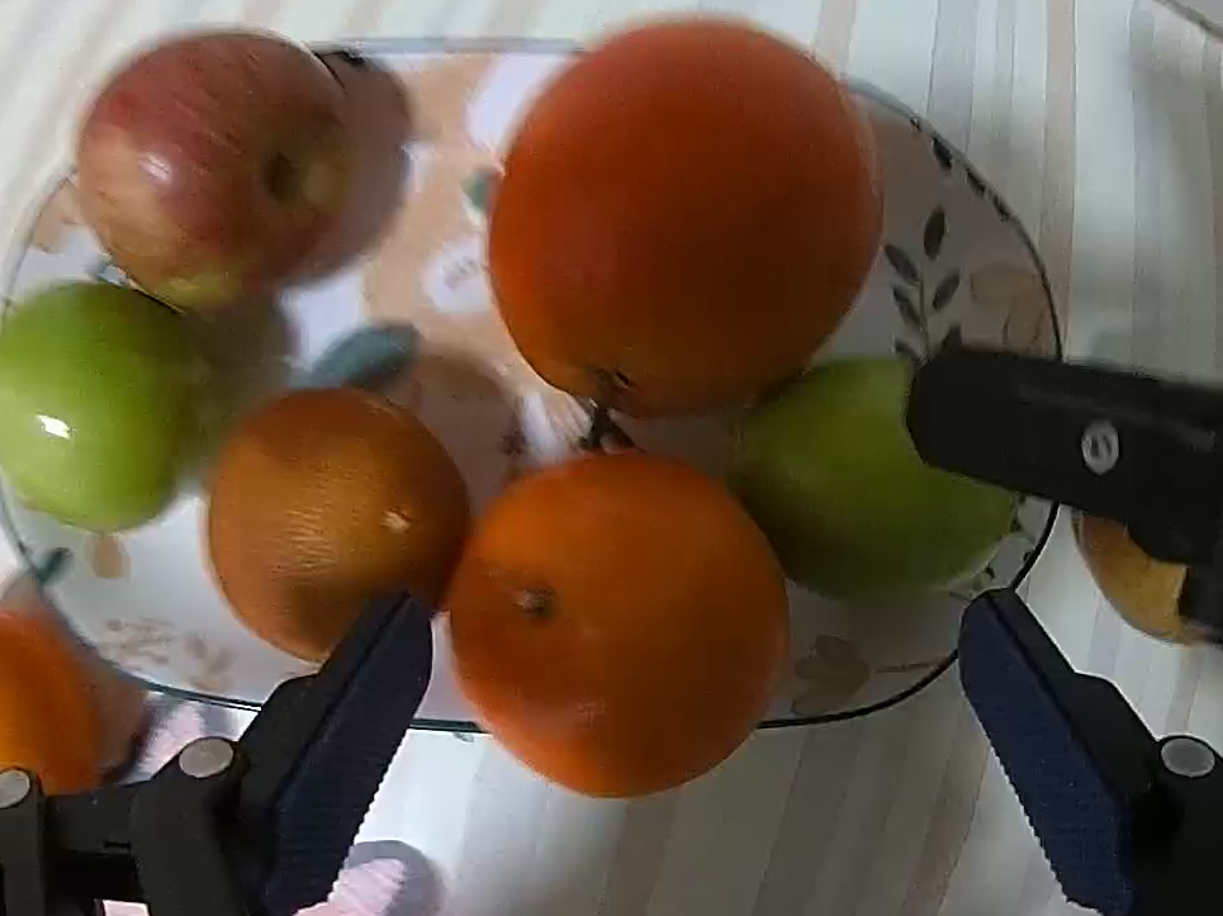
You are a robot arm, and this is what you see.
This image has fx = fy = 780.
> Camera directions only: what left/right, up/down and forward/back move takes the red apple at pixel x=211, y=161 to the orange at pixel x=619, y=623?
right: 7.8 cm / down: 7.8 cm / back: 0.4 cm
> To put the red apple at pixel x=211, y=161 where the green apple at pixel x=858, y=521 is, should it go right or left in the photo?
right
> Considering only the vertical axis of the image, is the red apple at pixel x=211, y=161 down or up from the green apple at pixel x=858, y=521?
up
> If the gripper fingers can only open to 2.5 cm, is the orange at pixel x=619, y=623 too wide to fit between them? Return a boolean.
true
